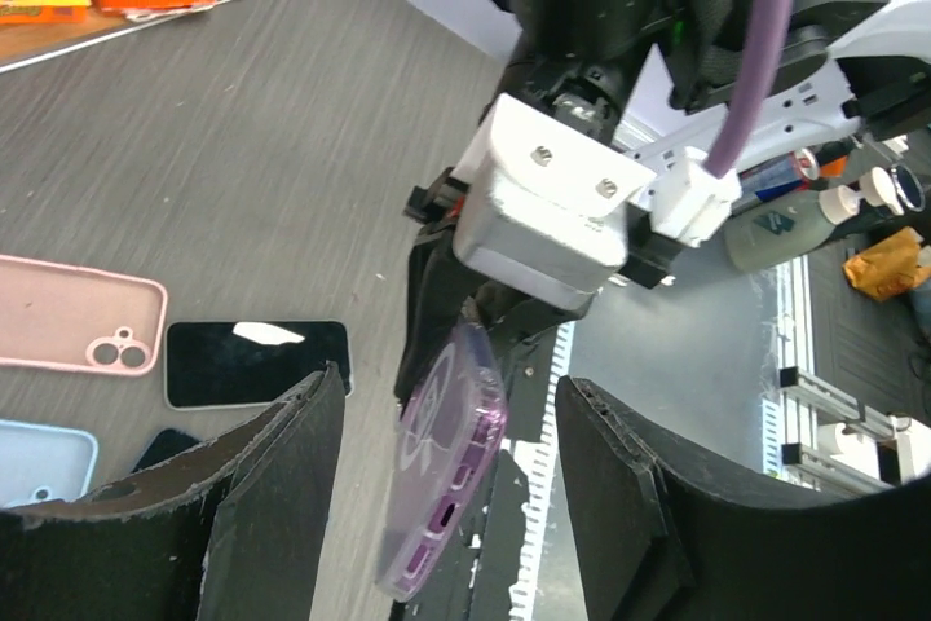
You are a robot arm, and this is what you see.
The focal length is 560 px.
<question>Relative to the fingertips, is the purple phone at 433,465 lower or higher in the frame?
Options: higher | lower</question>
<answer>lower</answer>
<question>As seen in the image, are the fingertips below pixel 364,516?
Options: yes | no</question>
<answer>no</answer>
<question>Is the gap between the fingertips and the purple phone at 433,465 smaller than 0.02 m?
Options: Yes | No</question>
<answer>No</answer>
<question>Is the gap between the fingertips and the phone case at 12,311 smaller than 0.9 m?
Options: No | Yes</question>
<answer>Yes</answer>
